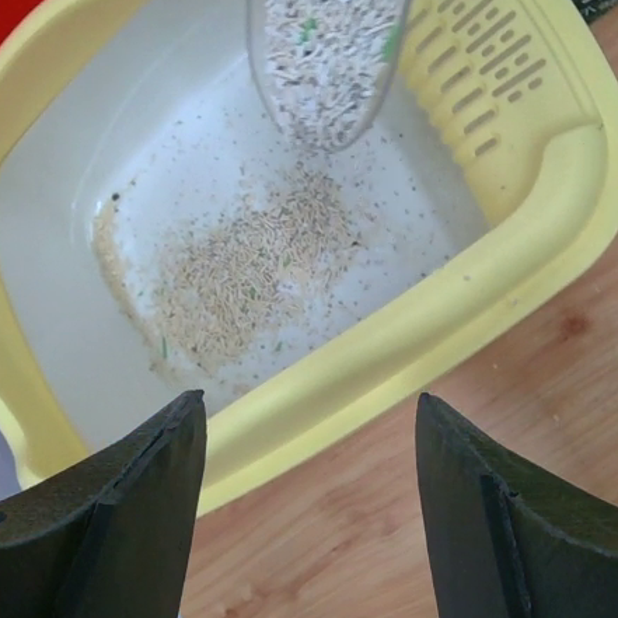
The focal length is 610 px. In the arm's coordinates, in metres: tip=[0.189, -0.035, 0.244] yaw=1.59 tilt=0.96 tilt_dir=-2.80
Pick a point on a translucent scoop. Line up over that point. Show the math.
Translucent scoop: pixel (323, 30)
Where the gripper would land: (438, 367)
Error right in the image ≈ -0.018 m
Error up in the image ≈ 0.116 m
Image right, in the arm's axes = (cos(yaw), sin(yaw)) = (cos(1.59), sin(1.59)) = (-0.019, 1.000)
Image up, in the arm's axes = (-sin(yaw), cos(yaw)) = (-1.000, -0.019)
Move = error right · image right + error up · image up = -0.018 · (-0.019, 1.000) + 0.116 · (-1.000, -0.019) = (-0.116, -0.020) m
Target = tip + move = (0.189, -0.035) + (-0.116, -0.020) = (0.073, -0.055) m
Distance to move = √((-0.116)² + (-0.020)²) = 0.118 m
Lined up already (within 0.02 m)? 0.118 ≥ 0.02, so no
